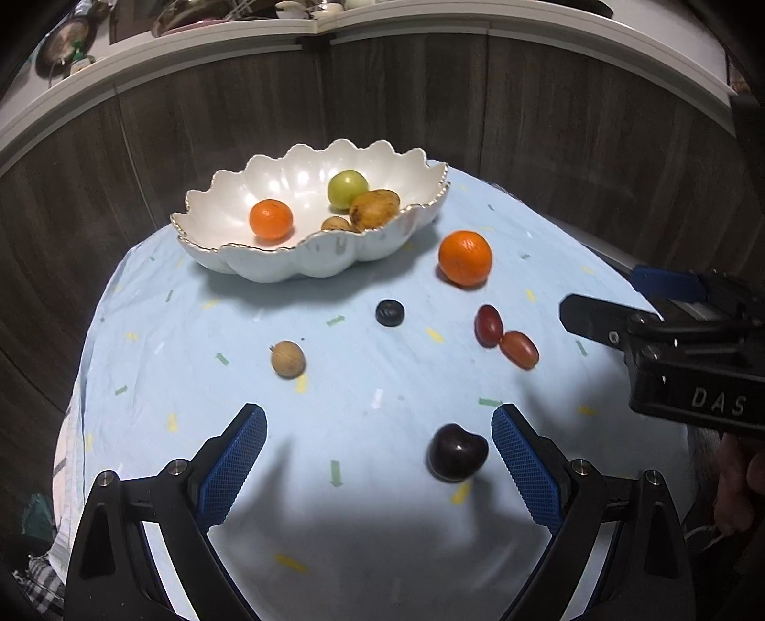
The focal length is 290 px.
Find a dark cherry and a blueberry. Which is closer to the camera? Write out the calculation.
Dark cherry: pixel (458, 452), depth ≈ 12.4 cm
Blueberry: pixel (390, 312), depth ≈ 20.6 cm
Compare the depths: 12.4 < 20.6
Closer: dark cherry
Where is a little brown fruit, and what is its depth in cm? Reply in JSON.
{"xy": [288, 359], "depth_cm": 17.2}
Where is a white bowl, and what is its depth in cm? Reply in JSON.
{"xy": [286, 265], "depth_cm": 19.3}
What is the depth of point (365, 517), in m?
0.121
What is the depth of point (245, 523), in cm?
11.5
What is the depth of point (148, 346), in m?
0.197
